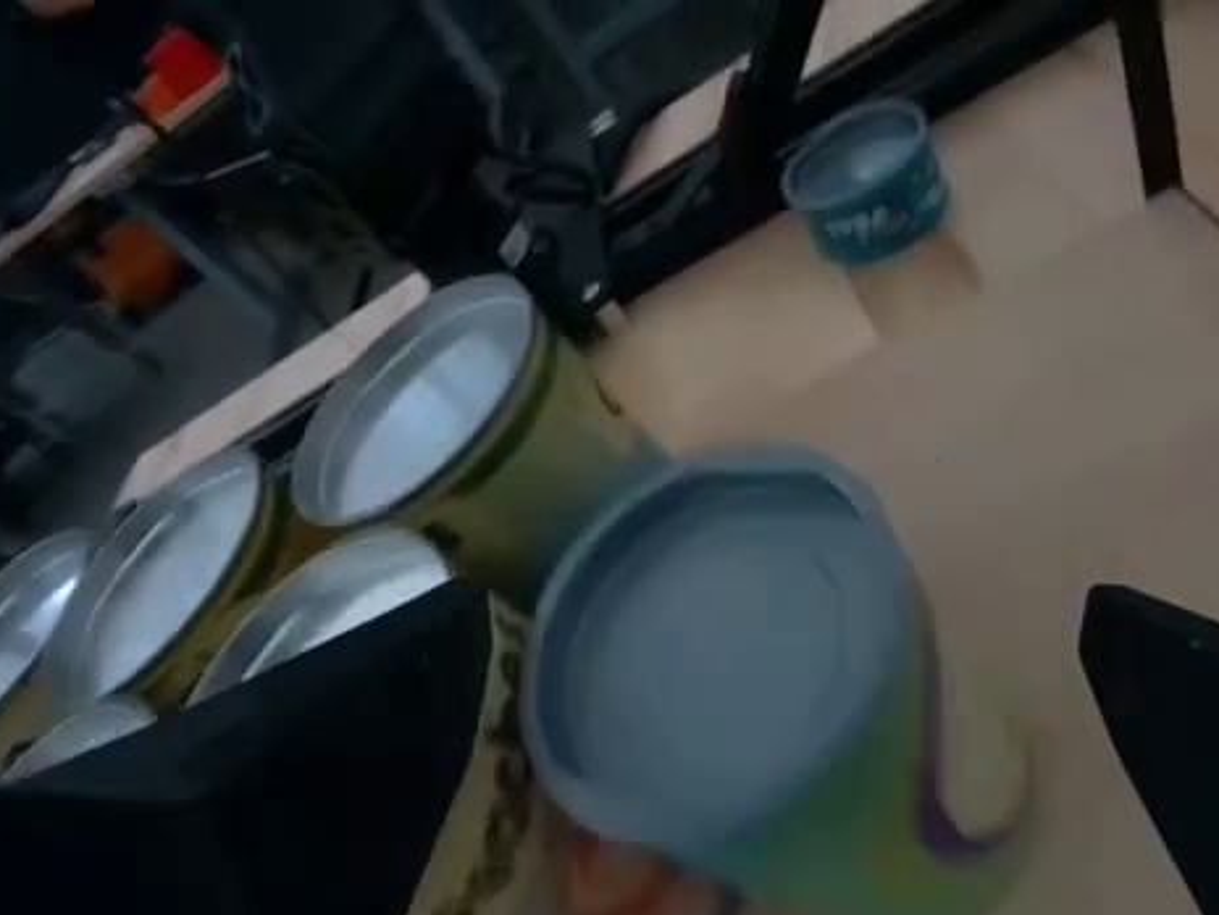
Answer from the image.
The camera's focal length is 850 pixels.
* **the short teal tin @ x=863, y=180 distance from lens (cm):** 35.4
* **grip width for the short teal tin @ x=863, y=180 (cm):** 6.3
